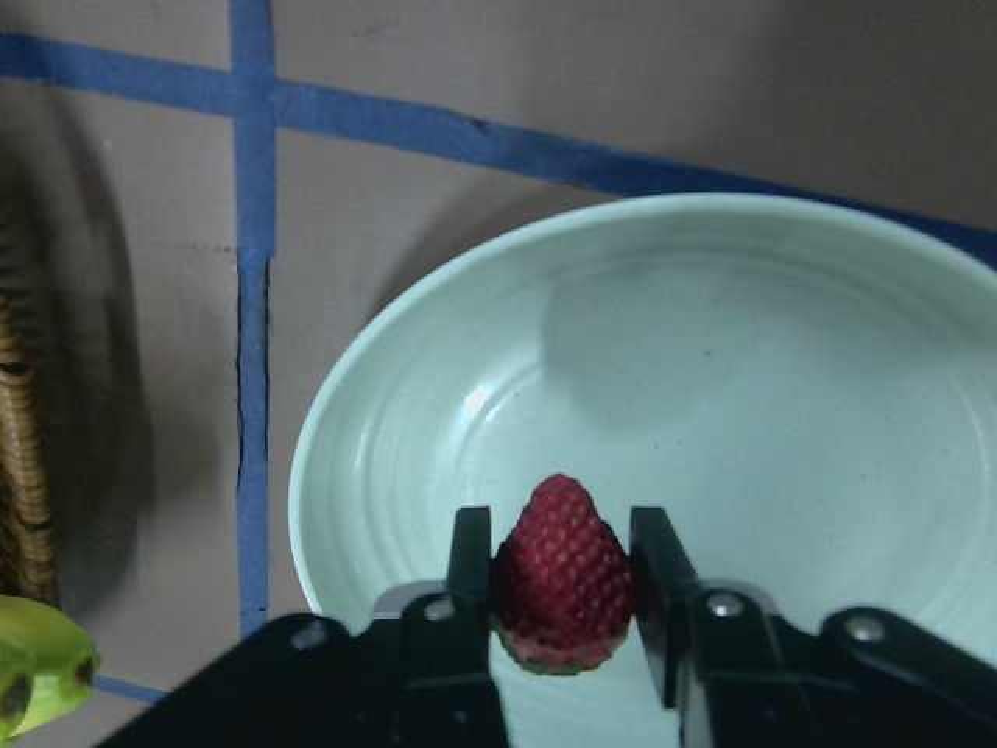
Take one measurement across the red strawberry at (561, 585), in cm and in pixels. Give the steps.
Actual size ≈ 3.8 cm
Edges: (555, 476), (566, 673)
Apparent size = √((566 − 555)² + (673 − 476)²) = 197 px
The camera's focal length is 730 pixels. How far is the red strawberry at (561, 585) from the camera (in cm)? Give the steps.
Distance from the camera = focal length × actual size / apparent size = 730 × 3.8 / 197 = 14.1 cm
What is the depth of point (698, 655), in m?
0.097
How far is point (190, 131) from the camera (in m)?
0.167
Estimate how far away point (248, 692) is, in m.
0.093
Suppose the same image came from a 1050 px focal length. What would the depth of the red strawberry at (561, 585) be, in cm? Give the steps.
Distance from the camera = focal length × actual size / apparent size = 1050 × 3.8 / 197 = 20.3 cm
